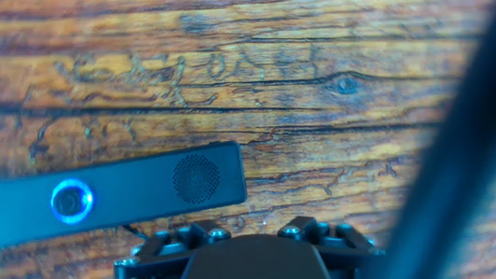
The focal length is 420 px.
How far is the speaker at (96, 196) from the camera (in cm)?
38.6
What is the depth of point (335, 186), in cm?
45.0
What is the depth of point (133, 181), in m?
0.390
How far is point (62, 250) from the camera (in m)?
0.447
